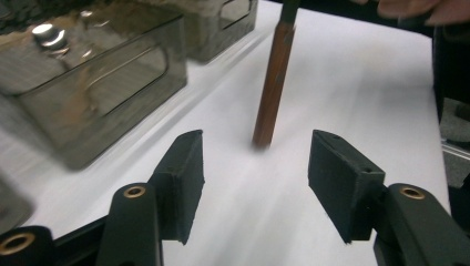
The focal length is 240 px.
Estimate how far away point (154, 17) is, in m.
0.243
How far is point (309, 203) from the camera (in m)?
0.182
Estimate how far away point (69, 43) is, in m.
0.324
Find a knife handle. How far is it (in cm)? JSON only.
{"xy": [273, 83], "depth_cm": 17.8}
